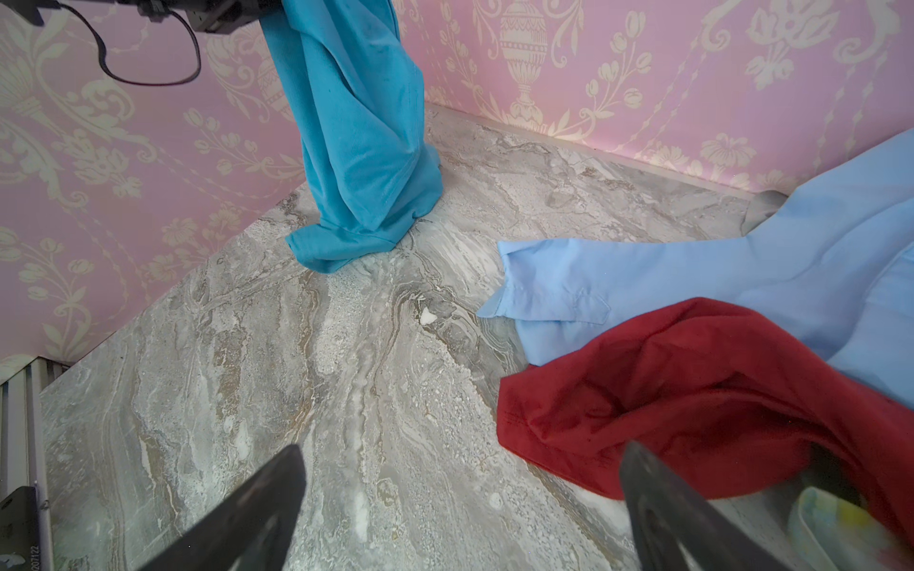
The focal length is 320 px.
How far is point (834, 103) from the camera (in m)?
0.288
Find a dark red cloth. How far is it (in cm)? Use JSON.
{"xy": [700, 381], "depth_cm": 21.8}
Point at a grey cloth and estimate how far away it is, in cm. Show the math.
Pixel: (766, 201)
Opposite edges: (742, 222), (779, 191)
Apparent size = √((779 - 742)² + (222 - 191)²) = 48 px
Real size ≈ 4.8 cm
Depth = focal length · real size / apparent size = 320 · 4.8 / 48 = 32.0 cm
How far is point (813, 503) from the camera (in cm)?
17.5
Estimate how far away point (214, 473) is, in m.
0.315
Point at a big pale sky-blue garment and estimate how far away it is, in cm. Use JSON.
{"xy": [801, 270], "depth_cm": 26.0}
